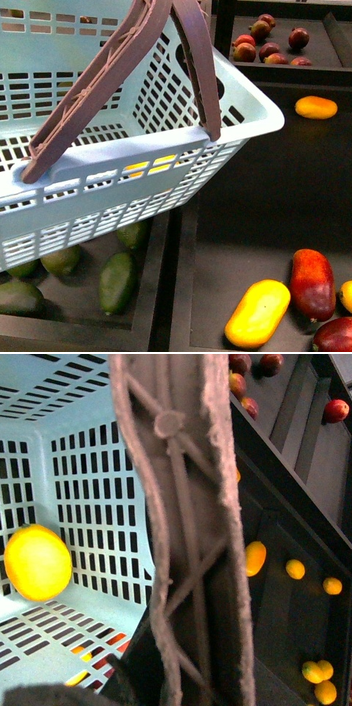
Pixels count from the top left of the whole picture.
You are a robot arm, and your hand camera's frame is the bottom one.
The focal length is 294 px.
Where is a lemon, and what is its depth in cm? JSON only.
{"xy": [37, 562], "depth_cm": 28.8}
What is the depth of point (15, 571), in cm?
28.4
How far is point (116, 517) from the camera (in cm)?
28.4
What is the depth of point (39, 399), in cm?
24.4
